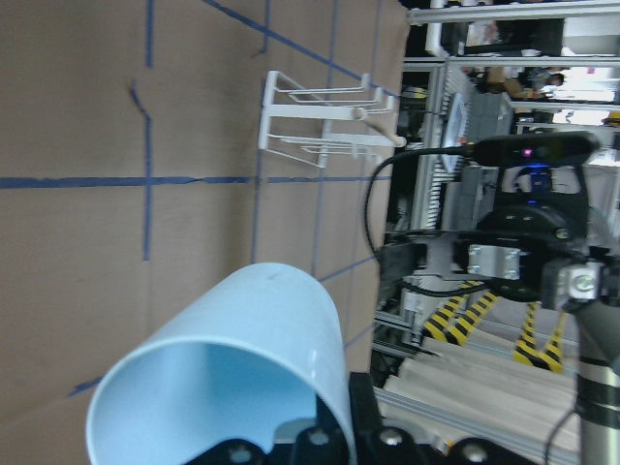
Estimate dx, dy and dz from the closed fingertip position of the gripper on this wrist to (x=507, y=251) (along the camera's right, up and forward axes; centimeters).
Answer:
(11.2, 4.6, 12.6)

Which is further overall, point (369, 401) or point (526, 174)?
point (526, 174)

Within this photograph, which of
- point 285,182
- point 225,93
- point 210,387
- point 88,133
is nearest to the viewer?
point 210,387

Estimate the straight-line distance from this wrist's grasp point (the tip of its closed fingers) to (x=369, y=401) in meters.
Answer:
0.03

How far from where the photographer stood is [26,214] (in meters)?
0.43

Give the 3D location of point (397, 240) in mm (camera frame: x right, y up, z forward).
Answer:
(61, -6, 328)

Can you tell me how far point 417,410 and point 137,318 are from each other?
3.822ft

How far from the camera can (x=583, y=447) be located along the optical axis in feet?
1.59

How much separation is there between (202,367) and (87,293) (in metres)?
0.39

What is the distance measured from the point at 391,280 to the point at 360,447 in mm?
193

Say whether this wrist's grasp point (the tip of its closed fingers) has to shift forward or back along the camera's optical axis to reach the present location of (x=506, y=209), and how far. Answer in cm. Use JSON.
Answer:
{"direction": "forward", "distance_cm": 16.2}

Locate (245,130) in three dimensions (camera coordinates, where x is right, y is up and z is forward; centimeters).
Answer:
(-10.9, 16.2, 71.3)

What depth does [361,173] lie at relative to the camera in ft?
3.84

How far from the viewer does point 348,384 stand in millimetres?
147

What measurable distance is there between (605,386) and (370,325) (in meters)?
1.01

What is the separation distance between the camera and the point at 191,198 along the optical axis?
0.63m

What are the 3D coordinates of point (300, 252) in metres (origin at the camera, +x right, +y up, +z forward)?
(-0.028, -0.043, 0.943)

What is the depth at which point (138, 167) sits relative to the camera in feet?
1.77

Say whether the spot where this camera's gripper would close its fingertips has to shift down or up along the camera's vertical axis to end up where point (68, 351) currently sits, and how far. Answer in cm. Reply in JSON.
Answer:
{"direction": "down", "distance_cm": 7.4}

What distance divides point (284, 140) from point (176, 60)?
0.925 ft

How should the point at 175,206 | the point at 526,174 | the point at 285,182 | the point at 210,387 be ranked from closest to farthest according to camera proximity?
the point at 210,387 < the point at 526,174 < the point at 175,206 < the point at 285,182

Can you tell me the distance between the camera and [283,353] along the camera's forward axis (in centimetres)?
11.8

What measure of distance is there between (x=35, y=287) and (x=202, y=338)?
422 mm

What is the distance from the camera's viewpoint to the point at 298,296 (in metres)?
0.16

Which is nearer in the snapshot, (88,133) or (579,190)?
(579,190)

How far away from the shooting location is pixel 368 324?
142.8 centimetres
